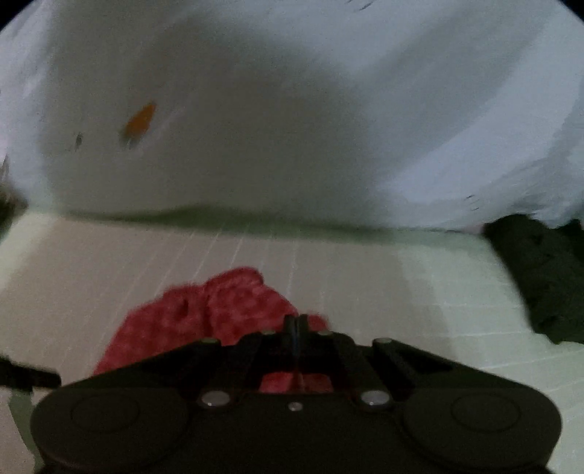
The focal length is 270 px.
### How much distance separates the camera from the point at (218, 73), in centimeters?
Around 21.5 centimeters.

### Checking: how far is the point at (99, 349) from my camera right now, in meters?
The camera is 0.211 meters from the point at (99, 349).

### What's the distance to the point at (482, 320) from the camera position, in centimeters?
About 27.0 centimeters.

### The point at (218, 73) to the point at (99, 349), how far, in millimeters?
Somewhere around 301 millimeters.

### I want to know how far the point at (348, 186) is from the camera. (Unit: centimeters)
Approximately 33.3 centimeters.

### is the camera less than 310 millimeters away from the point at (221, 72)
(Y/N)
Y.

